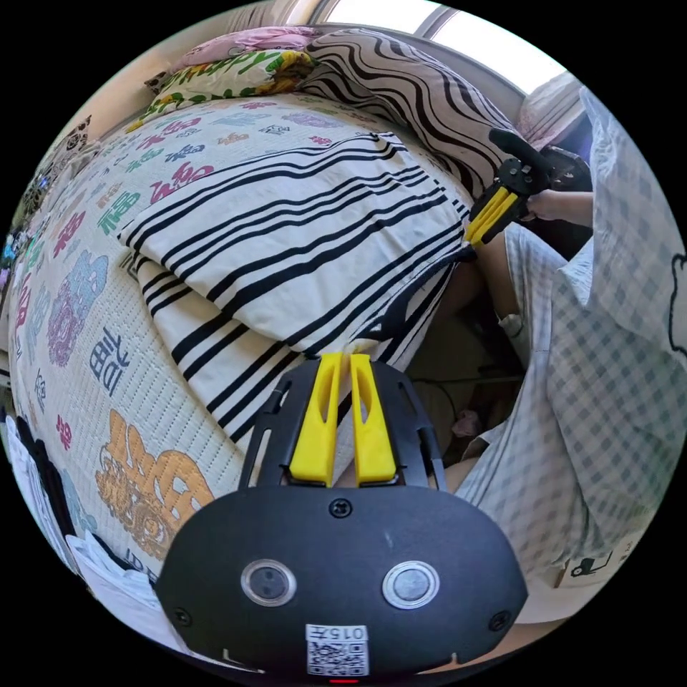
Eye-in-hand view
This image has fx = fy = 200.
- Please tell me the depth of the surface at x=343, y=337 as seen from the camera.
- 8.2 in.
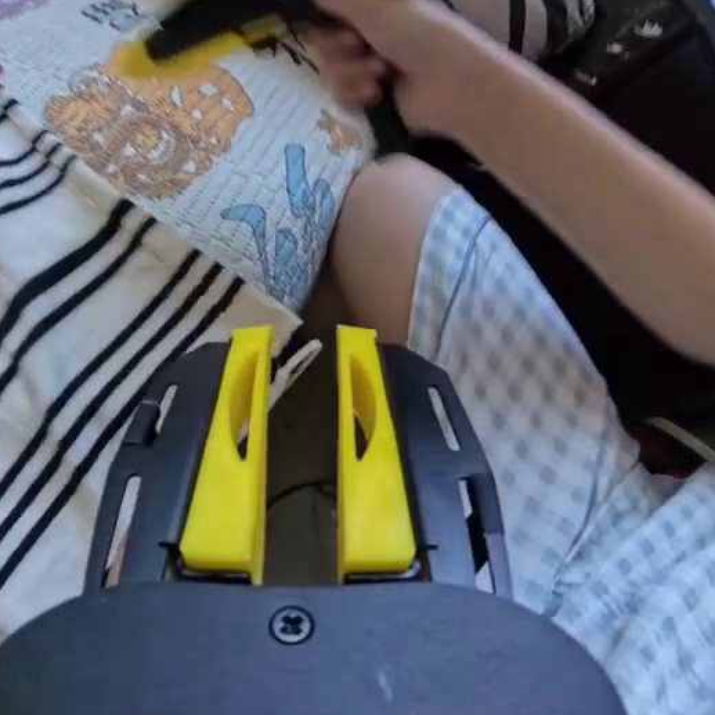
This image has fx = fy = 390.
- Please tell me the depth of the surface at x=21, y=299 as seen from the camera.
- 8.4 in.
